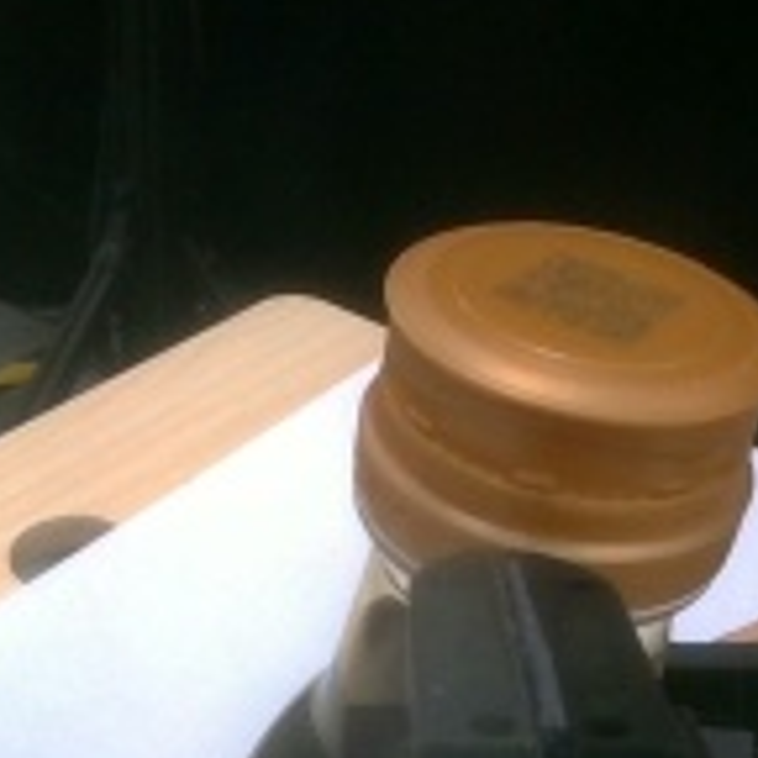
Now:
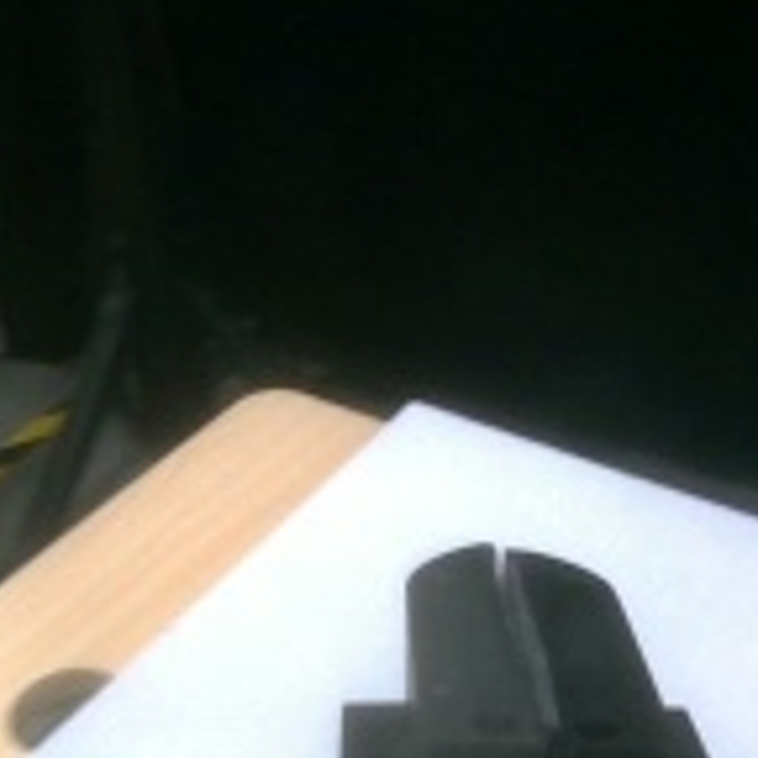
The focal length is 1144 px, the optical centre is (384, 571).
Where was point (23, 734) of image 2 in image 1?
[18, 569]
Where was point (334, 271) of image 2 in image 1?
[343, 237]
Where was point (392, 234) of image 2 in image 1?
[407, 204]
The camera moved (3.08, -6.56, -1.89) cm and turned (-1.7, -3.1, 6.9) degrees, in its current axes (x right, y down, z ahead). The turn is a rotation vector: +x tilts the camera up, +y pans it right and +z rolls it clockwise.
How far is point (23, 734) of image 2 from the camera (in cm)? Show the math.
Match in image 1: (18, 569)
Lens distortion: small
Corrected for the turn = (18, 569) rotated by (1.7, 3.1, -6.9) degrees = (85, 575)
Parallax in y = 575 - 734 = -159 px
Pixels from centre = 575 - 571 = 4 px
Depth = (focal length · move down - pixels from centre · move ahead) / parallax = (1144 · (-6.56) - 4 · (-1.89)) / (-159) = (-7504.64 - (-7.56)) / (-159) = -7497.08 / (-159) = 47.2 cm
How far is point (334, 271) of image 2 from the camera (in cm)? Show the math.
Match in image 1: (343, 237)
Lens distortion: small
Corrected for the turn = (343, 237) rotated by (1.7, 3.1, -6.9) degrees = (362, 204)
Parallax in y = 204 - 271 = -67 px
Pixels from centre = 204 - 571 = -367 px
Depth = (focal length · move down - pixels from centre · move ahead) / parallax = (1144 · (-6.56) - (-367) · (-1.89)) / (-67) = (-7504.64 - 693.63) / (-67) = -8198.27 / (-67) = 122.4 cm
